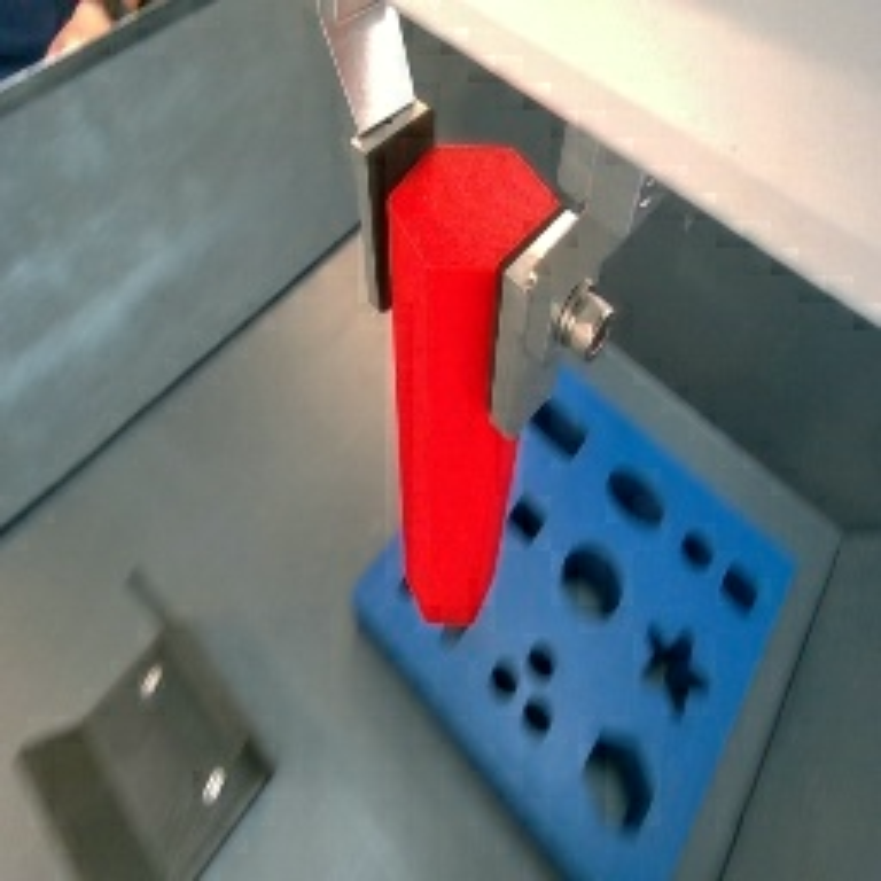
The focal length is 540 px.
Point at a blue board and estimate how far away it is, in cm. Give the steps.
Position in the image: (600, 683)
Endpoints: (476, 766), (731, 510)
Size in pixels = √((731 − 476)² + (766 − 510)²) = 361 px
Real size ≈ 23.8 cm
Depth = focal length × real size ÷ size in pixels = 540 × 23.8 ÷ 361 = 35.6 cm
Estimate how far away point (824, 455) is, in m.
0.43
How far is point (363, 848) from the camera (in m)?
0.35
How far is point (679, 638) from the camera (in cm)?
36.4
